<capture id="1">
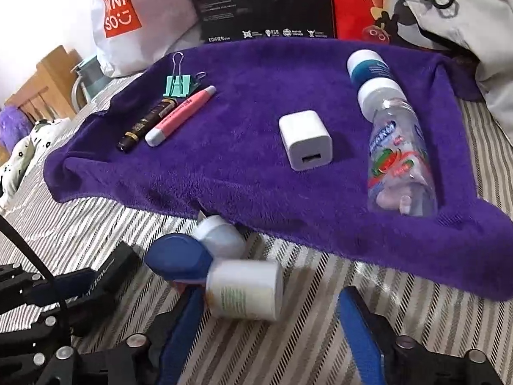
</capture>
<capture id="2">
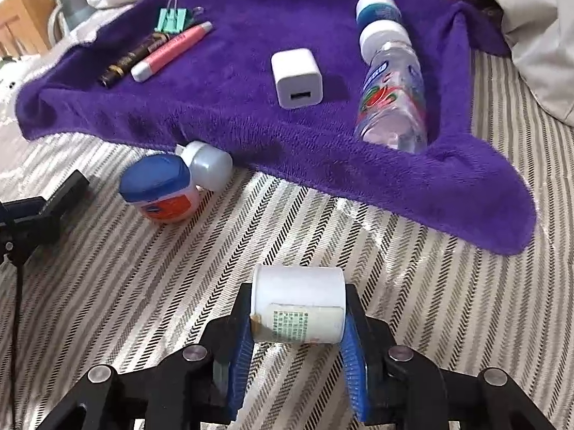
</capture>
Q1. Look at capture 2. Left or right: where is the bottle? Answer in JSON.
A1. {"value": "right"}

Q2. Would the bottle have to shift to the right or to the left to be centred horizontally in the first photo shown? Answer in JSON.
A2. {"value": "left"}

